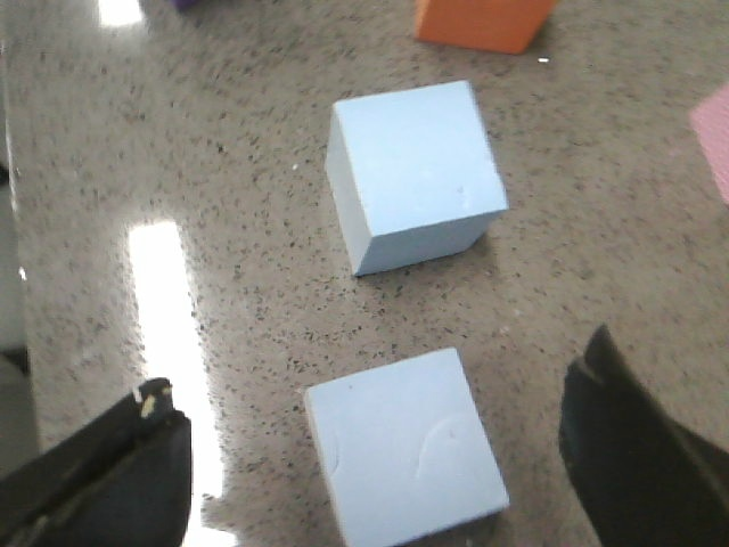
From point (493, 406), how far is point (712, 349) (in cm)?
12.1

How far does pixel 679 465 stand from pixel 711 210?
28.3cm

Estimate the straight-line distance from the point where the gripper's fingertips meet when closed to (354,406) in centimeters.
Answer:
8.5

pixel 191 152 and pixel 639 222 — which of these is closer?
pixel 191 152

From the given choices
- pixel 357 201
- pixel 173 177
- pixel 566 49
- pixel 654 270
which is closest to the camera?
pixel 357 201

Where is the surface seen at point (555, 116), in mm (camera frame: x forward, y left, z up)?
(315, -108, 80)

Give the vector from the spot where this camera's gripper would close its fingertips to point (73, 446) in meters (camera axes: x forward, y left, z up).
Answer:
(-0.030, 0.047, 0.004)

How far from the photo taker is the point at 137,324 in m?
0.254

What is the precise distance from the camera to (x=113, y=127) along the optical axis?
0.278 meters

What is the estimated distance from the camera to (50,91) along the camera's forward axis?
27.9cm

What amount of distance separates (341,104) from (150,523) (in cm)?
17.4

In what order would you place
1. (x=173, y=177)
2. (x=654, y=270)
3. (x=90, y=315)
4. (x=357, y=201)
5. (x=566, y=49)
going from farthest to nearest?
(x=566, y=49) > (x=654, y=270) > (x=173, y=177) > (x=90, y=315) > (x=357, y=201)

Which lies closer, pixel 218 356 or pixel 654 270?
pixel 218 356

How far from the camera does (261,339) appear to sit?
259mm

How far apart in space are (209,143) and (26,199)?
0.087 meters

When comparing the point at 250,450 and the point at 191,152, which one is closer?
the point at 250,450

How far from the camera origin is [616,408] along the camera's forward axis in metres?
0.094

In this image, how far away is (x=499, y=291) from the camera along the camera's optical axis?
0.281m

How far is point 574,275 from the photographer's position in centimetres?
28.9

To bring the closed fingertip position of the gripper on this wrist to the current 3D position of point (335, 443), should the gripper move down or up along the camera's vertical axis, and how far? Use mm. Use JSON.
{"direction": "down", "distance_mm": 32}

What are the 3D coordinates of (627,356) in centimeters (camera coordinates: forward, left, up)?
(28.1, -13.2, -4.8)

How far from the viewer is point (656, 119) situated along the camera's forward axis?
32.4cm

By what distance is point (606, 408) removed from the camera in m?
0.096

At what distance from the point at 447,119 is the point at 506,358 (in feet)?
0.386

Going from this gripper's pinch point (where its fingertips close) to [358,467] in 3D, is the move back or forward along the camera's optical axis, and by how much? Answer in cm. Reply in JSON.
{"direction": "forward", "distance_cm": 7.7}

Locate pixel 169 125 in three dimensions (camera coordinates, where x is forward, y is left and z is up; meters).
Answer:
(0.282, 0.096, 0.067)

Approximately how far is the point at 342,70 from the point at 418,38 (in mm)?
48
